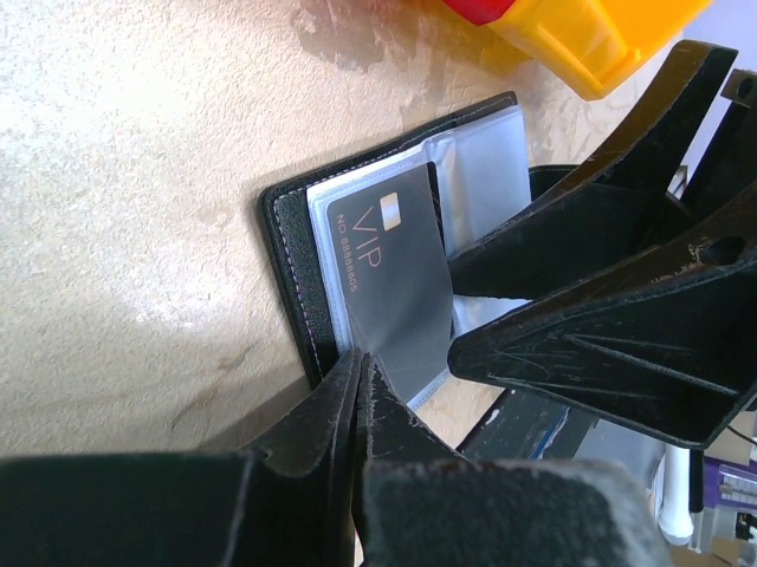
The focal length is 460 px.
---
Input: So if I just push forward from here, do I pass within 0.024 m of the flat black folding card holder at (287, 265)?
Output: No.
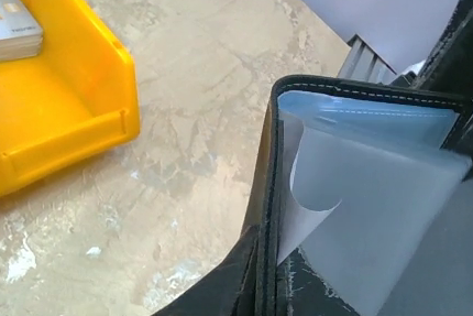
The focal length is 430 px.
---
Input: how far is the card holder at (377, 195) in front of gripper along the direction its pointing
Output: 0.006 m.
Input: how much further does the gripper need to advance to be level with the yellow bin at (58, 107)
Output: 0.194 m.
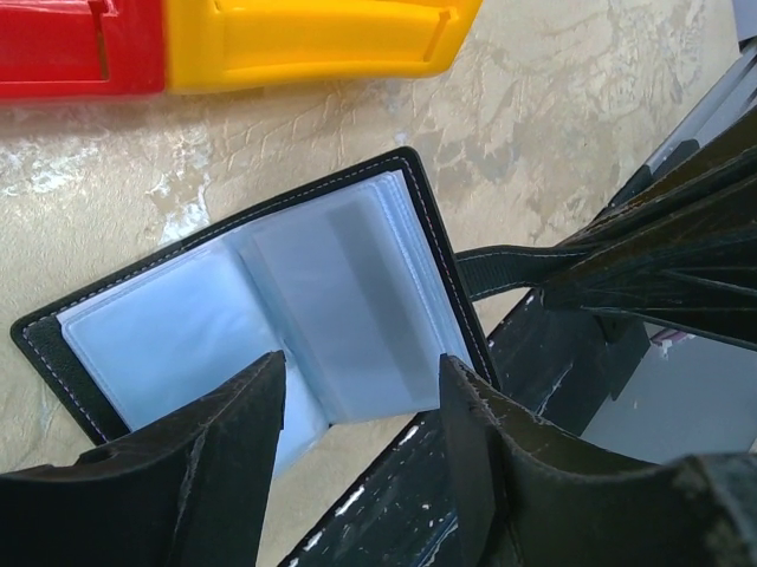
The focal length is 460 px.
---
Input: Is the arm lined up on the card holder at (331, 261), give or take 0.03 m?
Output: Yes.
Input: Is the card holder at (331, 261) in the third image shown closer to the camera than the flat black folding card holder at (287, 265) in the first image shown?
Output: No.
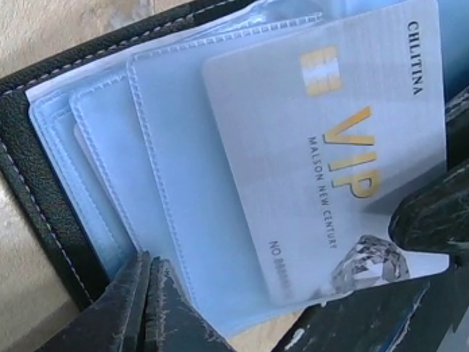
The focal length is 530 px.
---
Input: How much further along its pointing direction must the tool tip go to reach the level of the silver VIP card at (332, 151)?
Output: 0.015 m.
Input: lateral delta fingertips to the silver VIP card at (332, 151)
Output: 0.048 m right.
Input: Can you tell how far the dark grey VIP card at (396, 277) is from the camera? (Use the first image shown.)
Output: 0.162 m.
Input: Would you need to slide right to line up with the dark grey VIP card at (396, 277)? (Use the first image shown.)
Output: Yes.
